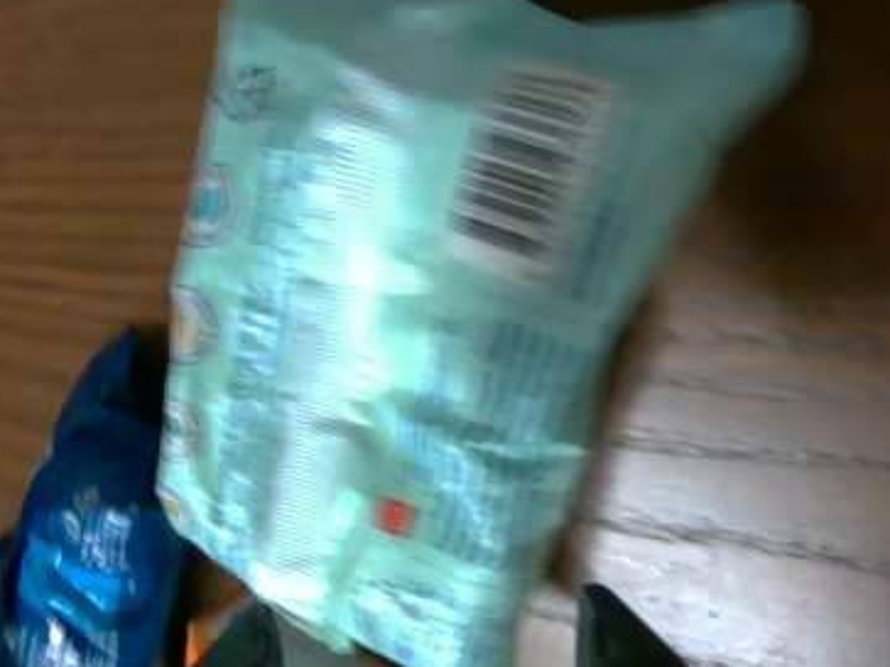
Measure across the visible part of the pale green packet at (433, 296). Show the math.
True size ≈ 6.7 cm
Edges: (193, 195), (600, 367)
Apparent size = √((600 - 193)² + (367 - 195)²) = 442 px
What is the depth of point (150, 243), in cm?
17.8
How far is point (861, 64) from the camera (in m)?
0.101
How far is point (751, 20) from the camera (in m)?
0.103
